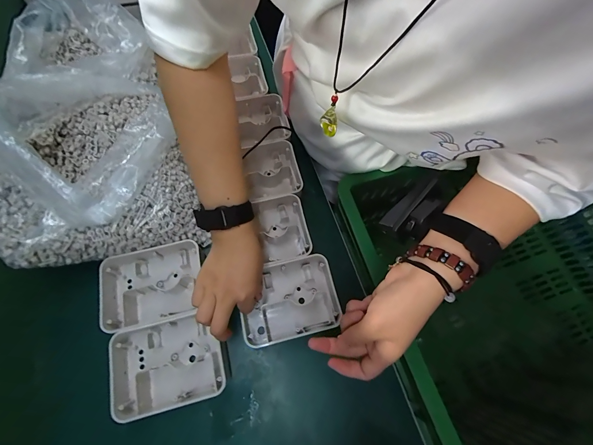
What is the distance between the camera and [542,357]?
2.462 ft

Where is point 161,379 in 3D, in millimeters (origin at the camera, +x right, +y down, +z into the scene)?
(-173, 200, 363)

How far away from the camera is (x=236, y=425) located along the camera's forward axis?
1.162 feet

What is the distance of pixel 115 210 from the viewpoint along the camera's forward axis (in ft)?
1.116

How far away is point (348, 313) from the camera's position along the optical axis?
0.950 feet

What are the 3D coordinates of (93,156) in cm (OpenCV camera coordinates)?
(-30.8, -10.0, 43.1)

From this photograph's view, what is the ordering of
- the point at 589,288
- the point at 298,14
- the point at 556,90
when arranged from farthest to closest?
the point at 589,288 > the point at 298,14 > the point at 556,90

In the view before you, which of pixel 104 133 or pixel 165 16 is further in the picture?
pixel 104 133

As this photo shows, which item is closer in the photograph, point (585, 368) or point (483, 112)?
point (483, 112)

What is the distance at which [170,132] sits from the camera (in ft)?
1.347

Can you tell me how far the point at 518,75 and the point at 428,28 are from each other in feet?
0.175

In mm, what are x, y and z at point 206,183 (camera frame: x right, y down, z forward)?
(-95, -42, 301)

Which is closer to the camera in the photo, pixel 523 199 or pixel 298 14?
pixel 298 14

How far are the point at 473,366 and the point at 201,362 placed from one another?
696mm

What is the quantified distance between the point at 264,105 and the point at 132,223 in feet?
0.967

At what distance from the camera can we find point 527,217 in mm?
258

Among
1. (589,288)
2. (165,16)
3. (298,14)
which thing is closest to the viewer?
(298,14)

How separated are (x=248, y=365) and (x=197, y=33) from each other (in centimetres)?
37.8

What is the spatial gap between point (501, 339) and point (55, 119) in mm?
1077

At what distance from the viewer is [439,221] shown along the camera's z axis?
0.278 meters

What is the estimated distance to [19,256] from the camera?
31.6 centimetres

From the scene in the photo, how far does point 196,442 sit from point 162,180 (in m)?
0.335

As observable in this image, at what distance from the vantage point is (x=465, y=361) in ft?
2.407
